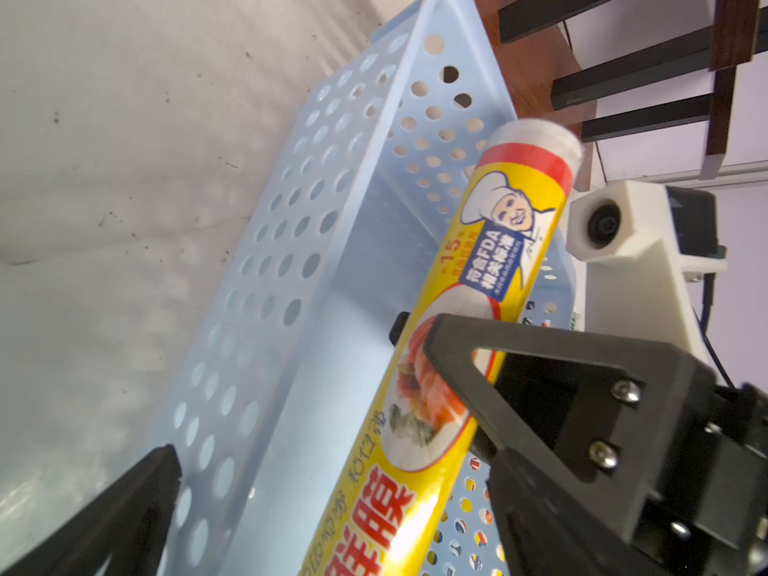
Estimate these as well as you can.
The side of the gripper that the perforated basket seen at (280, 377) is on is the left.
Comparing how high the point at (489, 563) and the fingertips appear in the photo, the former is lower.
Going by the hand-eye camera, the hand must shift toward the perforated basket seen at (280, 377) up.
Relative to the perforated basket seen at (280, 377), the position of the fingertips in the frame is lower.
